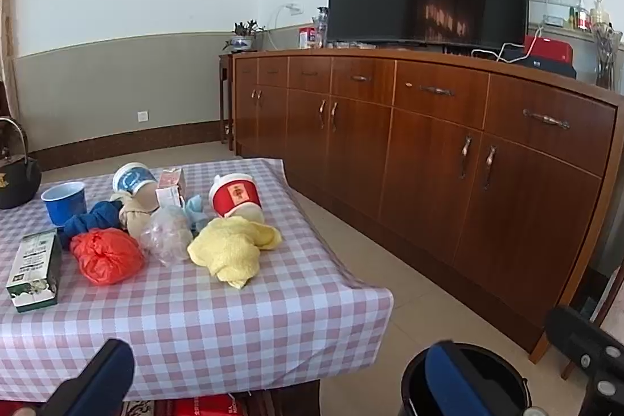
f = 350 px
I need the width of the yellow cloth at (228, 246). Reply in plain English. A gripper closing on the yellow cloth at (228, 246) needs an opening of about 7.4 cm.
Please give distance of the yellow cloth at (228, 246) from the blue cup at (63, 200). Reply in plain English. The blue cup at (63, 200) lies at a distance from the yellow cloth at (228, 246) of about 32.7 cm.
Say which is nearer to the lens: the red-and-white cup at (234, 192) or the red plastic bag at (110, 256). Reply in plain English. Checking the red-and-white cup at (234, 192) against the red plastic bag at (110, 256), the one with less depth is the red plastic bag.
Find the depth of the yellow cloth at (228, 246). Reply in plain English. From the lens, the yellow cloth at (228, 246) is about 35.3 cm away.
